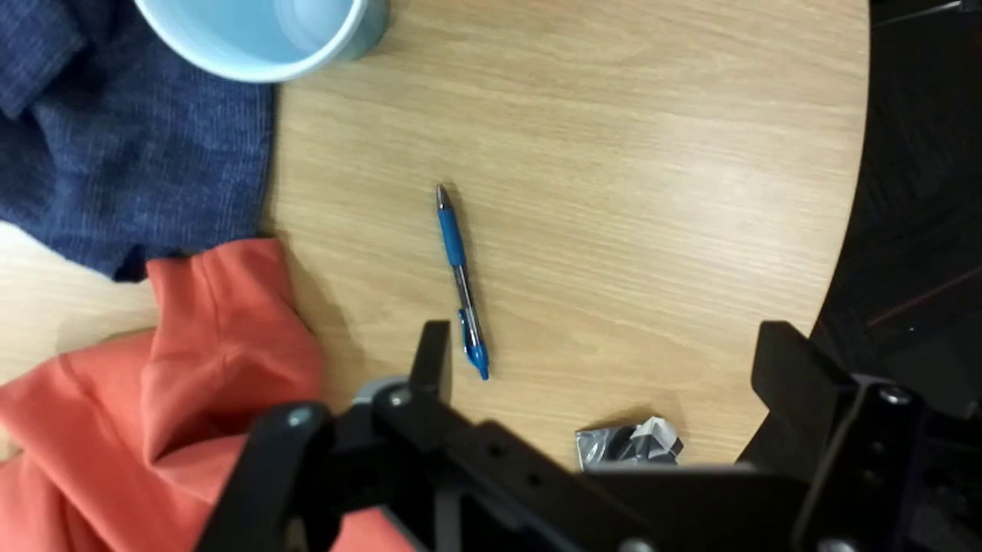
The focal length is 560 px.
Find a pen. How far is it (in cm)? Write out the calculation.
Location: (476, 349)
Edges: (438, 185), (482, 379)
Size in the image = √((482 − 438)² + (379 − 185)²) = 199 px
True size ≈ 13.8 cm
Depth = focal length × true size ÷ size in the image = 560 × 13.8 ÷ 199 = 38.8 cm
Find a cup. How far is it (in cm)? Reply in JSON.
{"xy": [257, 41], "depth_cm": 29.8}
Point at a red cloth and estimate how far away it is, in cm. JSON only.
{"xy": [127, 416], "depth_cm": 38.8}
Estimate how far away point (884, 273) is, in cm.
121.0
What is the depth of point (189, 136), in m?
0.356
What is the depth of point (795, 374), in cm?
13.8
